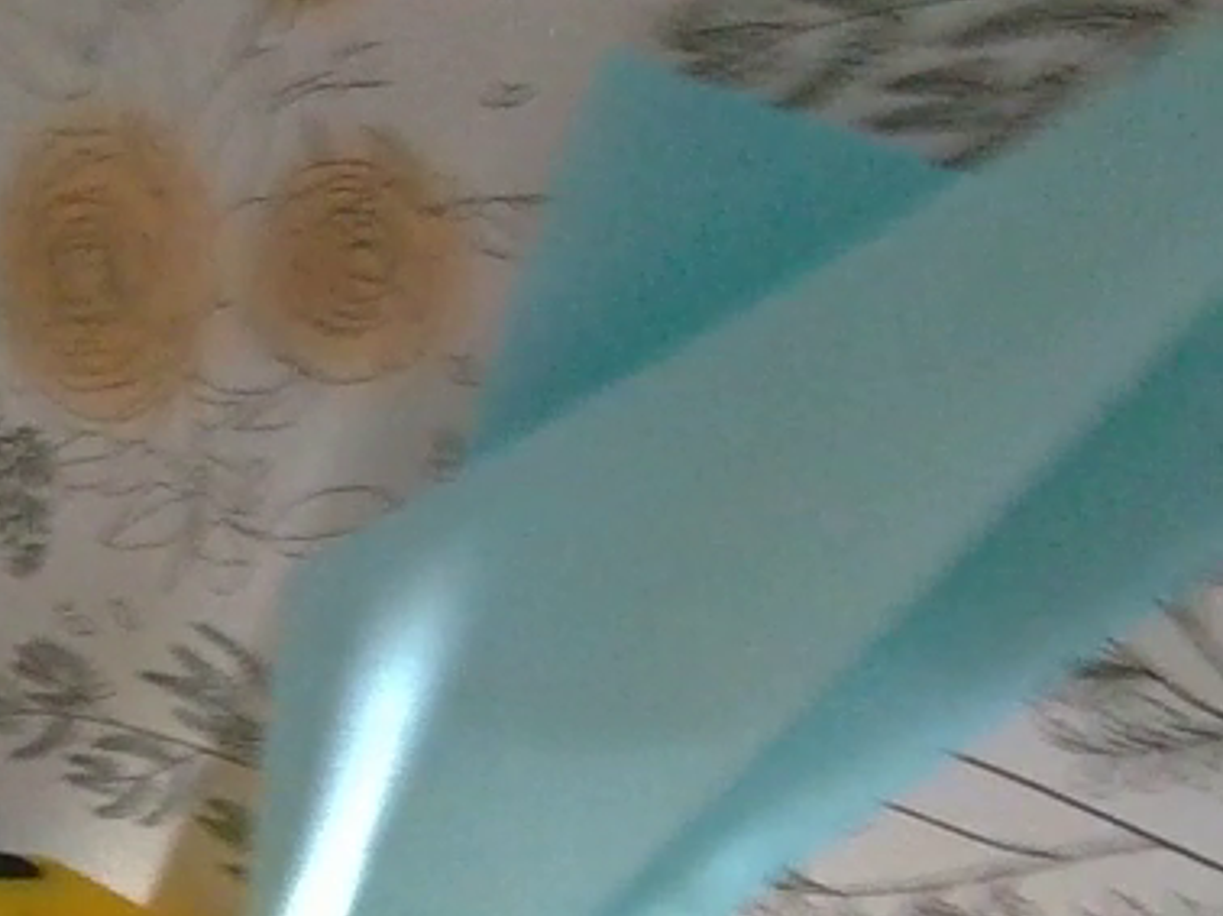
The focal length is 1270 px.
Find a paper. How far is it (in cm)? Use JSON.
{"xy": [859, 432], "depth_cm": 11.7}
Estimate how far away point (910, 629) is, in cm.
12.4
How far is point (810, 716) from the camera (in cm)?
12.8
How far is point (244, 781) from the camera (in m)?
0.176
